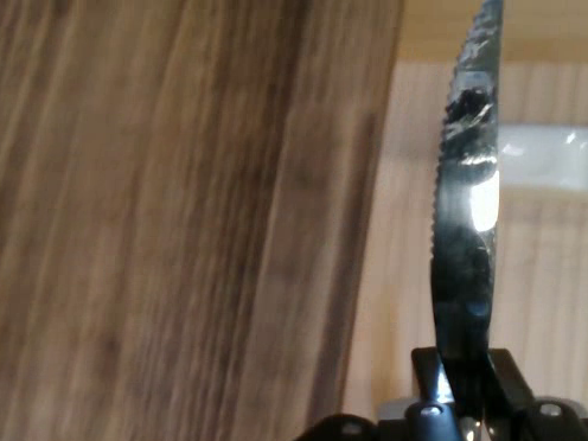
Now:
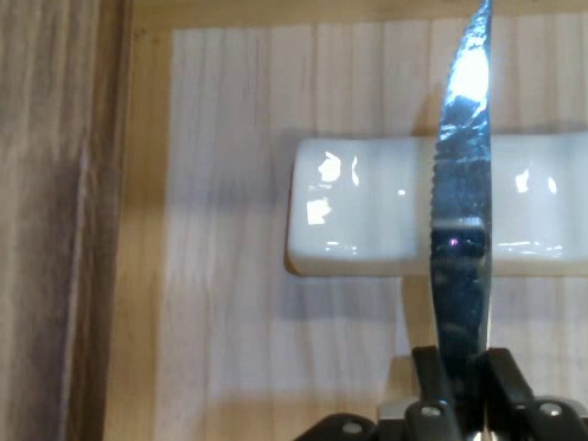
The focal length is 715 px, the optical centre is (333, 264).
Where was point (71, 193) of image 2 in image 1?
[373, 123]
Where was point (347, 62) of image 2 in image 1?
hidden
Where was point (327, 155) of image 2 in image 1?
hidden
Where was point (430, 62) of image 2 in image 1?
[529, 85]
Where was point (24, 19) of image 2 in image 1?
[359, 56]
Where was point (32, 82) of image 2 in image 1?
[361, 80]
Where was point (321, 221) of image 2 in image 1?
hidden
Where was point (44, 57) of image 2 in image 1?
[366, 71]
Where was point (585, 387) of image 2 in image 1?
out of view
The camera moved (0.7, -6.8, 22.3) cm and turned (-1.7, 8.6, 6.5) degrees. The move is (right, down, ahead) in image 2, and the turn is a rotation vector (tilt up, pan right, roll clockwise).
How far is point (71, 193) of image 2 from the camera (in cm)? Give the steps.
Same point in image 1: (373, 123)
Lens distortion: small
Corrected for the turn = (373, 123) rotated by (1.7, -8.6, -6.5) degrees = (248, 103)
Disparity in x = 248 - 71 = 177 px
Pixels from centre = 248 - 333 = -85 px
Depth = (focal length * move right - pixels from centre * move ahead) / disparity = (715 * 0.7 - (-85) * 22.3) / 177 = (500.5 - (-1895.5)) / 177 = 2396 / 177 = 13.5 cm
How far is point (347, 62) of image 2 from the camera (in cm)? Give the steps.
Same point in image 1: hidden, so can't triangulate
Depth ~ 25.3 cm
